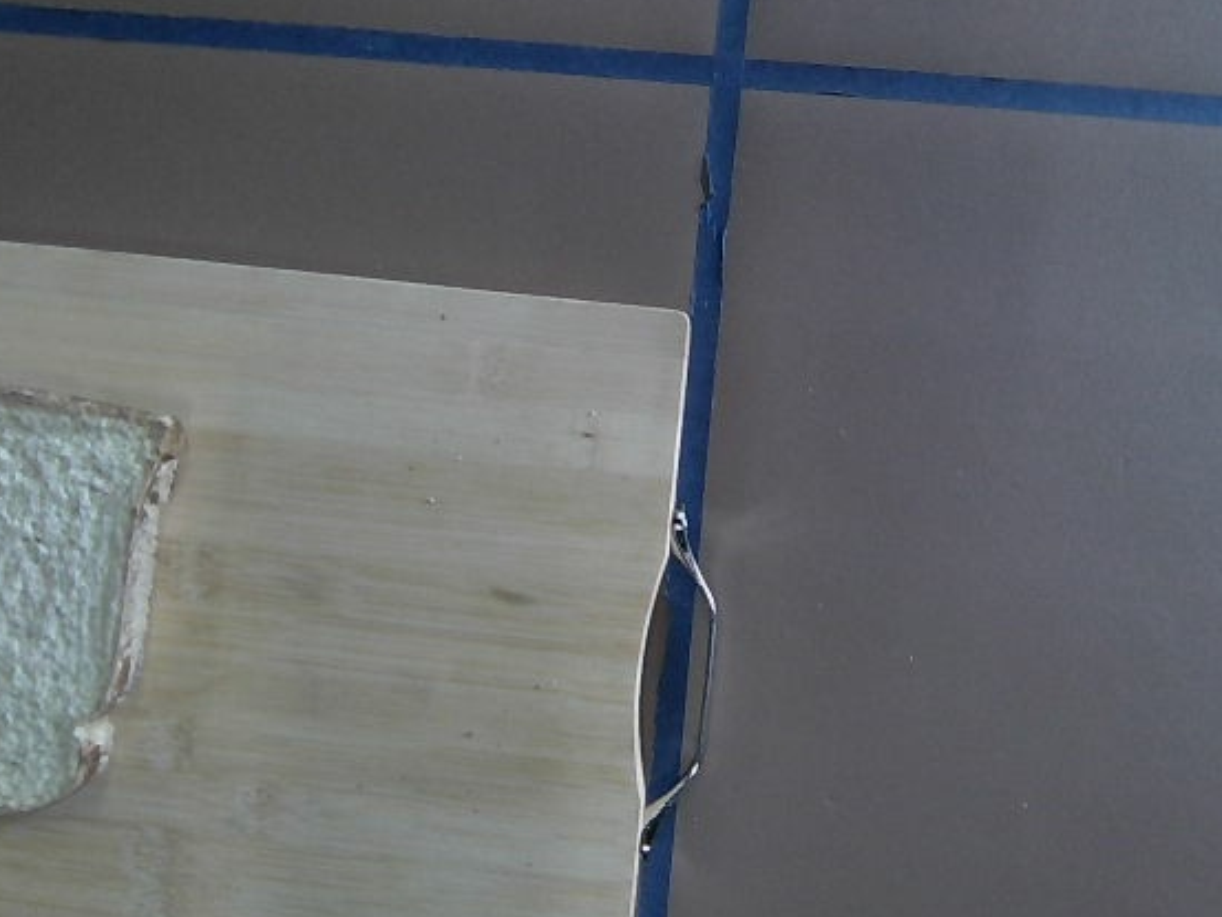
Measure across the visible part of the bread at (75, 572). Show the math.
True size ≈ 12.6 cm
Endpoints: (75, 401), (75, 789)
Size in the image = 789 - 401 = 388 px
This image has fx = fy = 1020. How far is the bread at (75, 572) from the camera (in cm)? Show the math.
Depth = focal length * true size / size in the image = 1020 * 12.6 / 388 = 33.1 cm
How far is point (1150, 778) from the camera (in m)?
0.347
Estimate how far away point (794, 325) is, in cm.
34.9
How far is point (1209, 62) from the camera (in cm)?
34.8
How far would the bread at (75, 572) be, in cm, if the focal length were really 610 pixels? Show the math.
Depth = focal length * true size / size in the image = 610 * 12.6 / 388 = 19.8 cm
